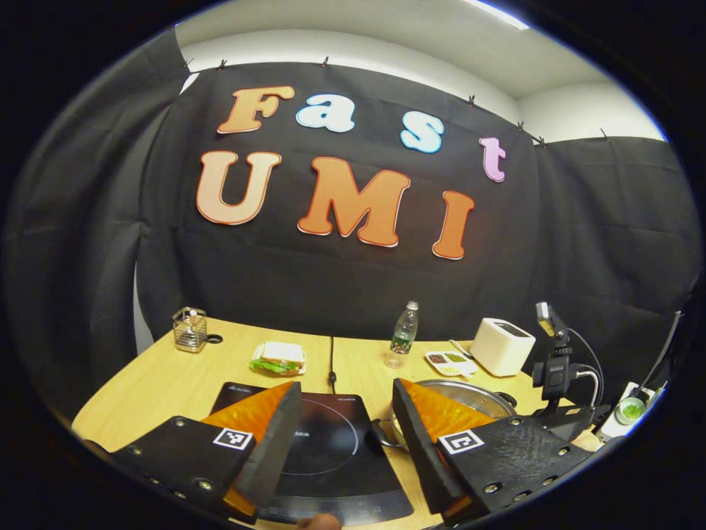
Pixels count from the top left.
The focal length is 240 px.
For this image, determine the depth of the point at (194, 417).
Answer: Its depth is about 0.271 meters.
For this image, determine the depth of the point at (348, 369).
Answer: Its depth is about 0.608 meters.
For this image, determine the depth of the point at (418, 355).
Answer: Its depth is about 0.744 meters.
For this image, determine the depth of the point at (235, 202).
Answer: Its depth is about 0.758 meters.
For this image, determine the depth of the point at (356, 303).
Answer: Its depth is about 0.919 meters.
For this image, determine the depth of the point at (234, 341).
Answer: Its depth is about 0.619 meters.
